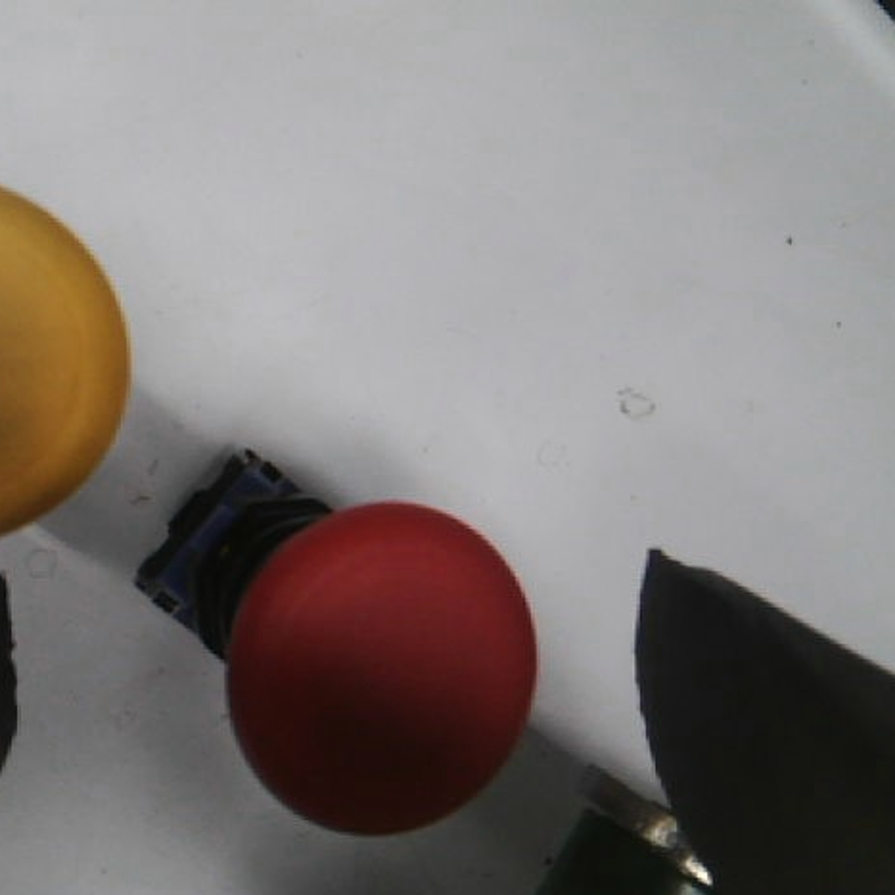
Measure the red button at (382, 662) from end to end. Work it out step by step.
Actual size ≈ 3.7 cm
Edge pixels: (382, 504), (382, 832)
Size in the image = 832 - 504 = 328 px
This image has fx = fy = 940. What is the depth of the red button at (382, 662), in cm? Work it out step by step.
Distance = focal length * actual size / size in the image = 940 * 3.7 / 328 = 10.6 cm
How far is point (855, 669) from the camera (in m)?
0.078
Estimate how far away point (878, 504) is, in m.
0.228
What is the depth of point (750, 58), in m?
0.217
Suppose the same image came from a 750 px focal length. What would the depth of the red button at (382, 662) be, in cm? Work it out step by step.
Distance = focal length * actual size / size in the image = 750 * 3.7 / 328 = 8.5 cm
